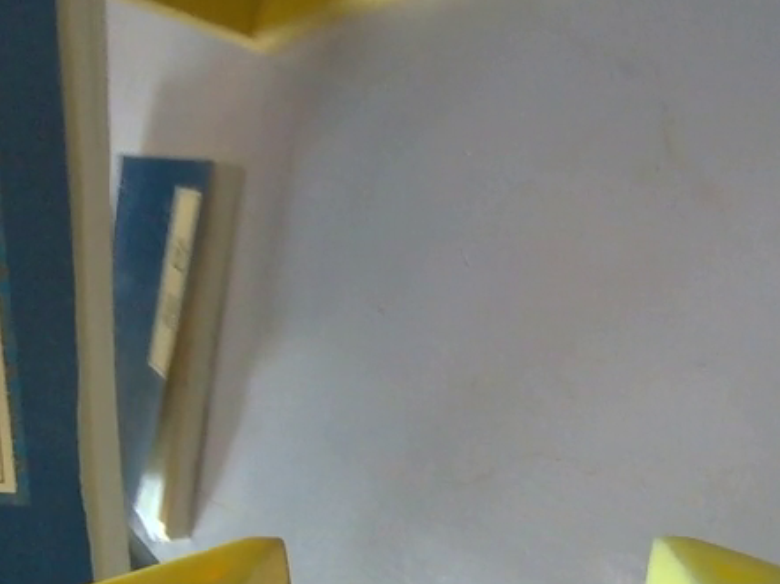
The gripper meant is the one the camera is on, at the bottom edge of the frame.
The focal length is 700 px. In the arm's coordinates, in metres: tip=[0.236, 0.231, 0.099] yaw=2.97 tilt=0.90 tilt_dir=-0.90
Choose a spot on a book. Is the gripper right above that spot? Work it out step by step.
Book: at (177, 205)
Where the gripper would land: (733, 497)
Error right in the image ≈ -0.268 m
Error up in the image ≈ 0.113 m
Image right, in the arm's axes = (cos(yaw), sin(yaw)) = (cos(2.97), sin(2.97)) = (-0.985, 0.171)
Image up, in the arm's axes = (-sin(yaw), cos(yaw)) = (-0.171, -0.985)
Move = error right × image right + error up × image up = -0.268 × (-0.985, 0.171) + 0.113 × (-0.171, -0.985) = (0.245, -0.157) m
Target = tip + move = (0.236, 0.231) + (0.245, -0.157) = (0.481, 0.074) m
Distance to move = √(0.245² + (-0.157)²) = 0.291 m
Lined up (within 0.02 m)? 0.291 ≥ 0.02, so no
